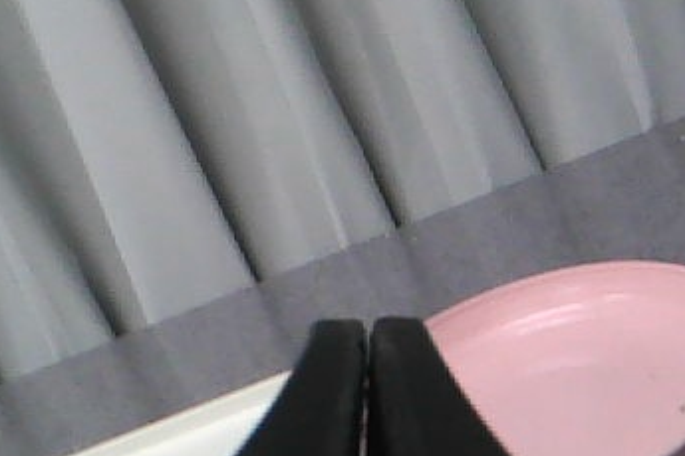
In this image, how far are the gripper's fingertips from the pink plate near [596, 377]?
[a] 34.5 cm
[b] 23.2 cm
[a] 34.5 cm
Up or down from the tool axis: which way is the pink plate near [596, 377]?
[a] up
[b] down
[b] down
